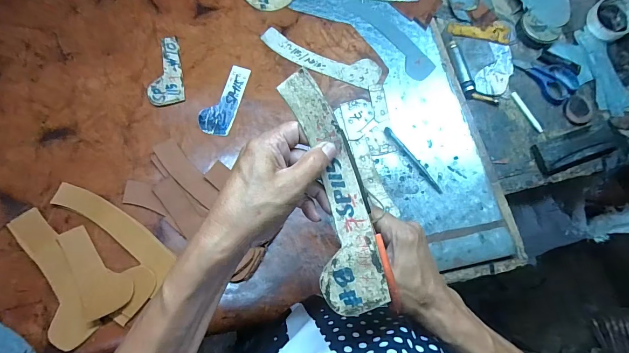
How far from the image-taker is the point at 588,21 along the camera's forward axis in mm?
679

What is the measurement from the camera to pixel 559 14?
63.5cm

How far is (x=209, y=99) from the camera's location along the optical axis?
532 mm

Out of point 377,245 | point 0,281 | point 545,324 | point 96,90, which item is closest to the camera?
point 377,245

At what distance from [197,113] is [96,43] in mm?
208

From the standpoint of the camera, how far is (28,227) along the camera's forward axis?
0.453 m

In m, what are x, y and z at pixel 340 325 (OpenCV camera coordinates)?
(0.026, 0.148, 0.331)

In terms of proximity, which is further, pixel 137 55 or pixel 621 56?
pixel 621 56

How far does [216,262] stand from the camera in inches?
9.54

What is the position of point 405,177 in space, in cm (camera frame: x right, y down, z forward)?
(14.2, 0.1, 52.4)

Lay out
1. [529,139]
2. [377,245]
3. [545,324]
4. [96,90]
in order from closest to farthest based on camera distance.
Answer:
[377,245] < [96,90] < [529,139] < [545,324]

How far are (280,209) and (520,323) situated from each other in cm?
150.8

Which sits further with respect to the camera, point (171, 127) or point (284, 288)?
point (171, 127)

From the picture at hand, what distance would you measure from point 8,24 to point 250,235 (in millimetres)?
589

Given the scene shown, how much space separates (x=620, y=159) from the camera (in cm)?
59.6

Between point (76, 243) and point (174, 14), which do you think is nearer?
point (76, 243)

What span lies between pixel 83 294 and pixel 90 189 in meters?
0.143

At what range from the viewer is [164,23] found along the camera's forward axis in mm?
567

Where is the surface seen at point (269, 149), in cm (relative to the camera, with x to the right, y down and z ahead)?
(-3.6, -2.1, 26.5)

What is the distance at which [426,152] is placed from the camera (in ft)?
1.771

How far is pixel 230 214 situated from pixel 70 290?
0.344 m

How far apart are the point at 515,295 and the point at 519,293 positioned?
21 mm

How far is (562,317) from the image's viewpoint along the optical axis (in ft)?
4.315
